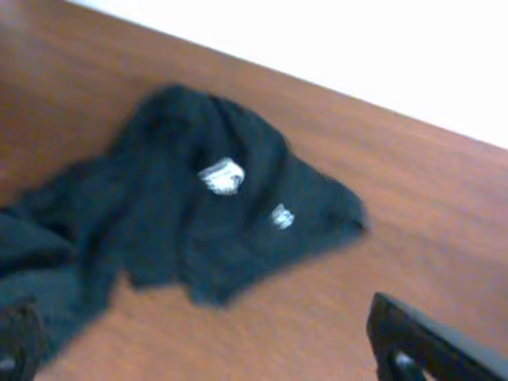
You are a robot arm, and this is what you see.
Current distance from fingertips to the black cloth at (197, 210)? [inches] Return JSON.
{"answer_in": 8.8}
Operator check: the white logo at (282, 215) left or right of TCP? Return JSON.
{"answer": "right"}
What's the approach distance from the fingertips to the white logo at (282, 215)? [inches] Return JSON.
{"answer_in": 8.1}
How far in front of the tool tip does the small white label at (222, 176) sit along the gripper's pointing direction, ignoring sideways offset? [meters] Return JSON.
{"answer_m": 0.227}
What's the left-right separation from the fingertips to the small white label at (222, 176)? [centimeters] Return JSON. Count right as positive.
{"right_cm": 1.4}
